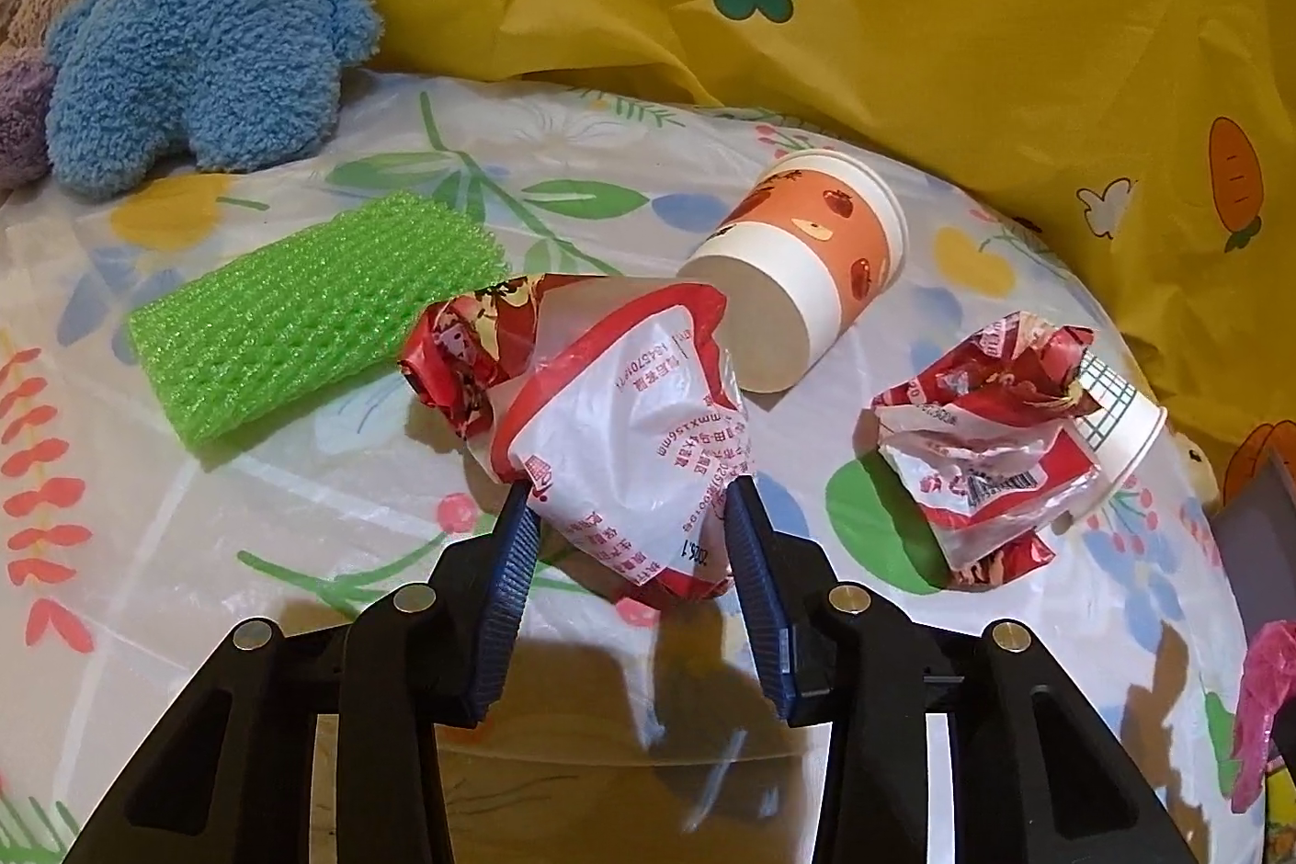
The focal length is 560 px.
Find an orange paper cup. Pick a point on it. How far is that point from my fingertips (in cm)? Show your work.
Where the fingertips would meet: at (631, 503), depth ≈ 13.1 cm
Orange paper cup: at (811, 246), depth ≈ 16.8 cm
Forward = object depth − fingertip depth = 16.8 − 13.1 = 3.7 cm
Right of the fingertips ≈ 5.7 cm
Down from the fingertips ≈ -7.0 cm
Distance = √(forward² + right² + down²) = √(3.7² + 5.7² + (-7.0)²) = 9.8 cm
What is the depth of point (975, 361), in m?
0.159
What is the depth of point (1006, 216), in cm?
35.2
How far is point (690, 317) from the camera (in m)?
0.132
